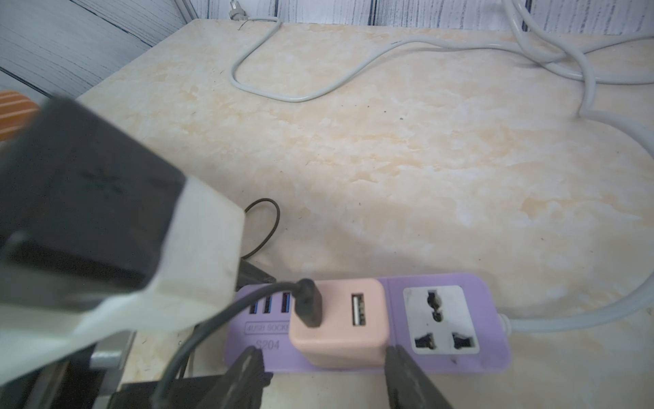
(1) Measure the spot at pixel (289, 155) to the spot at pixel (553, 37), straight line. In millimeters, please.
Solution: 318 millimeters
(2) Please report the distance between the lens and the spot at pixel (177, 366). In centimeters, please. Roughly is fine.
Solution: 8 centimeters
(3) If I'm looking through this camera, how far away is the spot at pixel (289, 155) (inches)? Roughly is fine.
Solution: 10 inches
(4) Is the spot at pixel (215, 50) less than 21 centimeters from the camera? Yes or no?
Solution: no
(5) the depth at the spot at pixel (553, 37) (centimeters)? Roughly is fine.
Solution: 25 centimeters
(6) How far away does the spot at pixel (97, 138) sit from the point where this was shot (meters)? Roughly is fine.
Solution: 0.04 meters
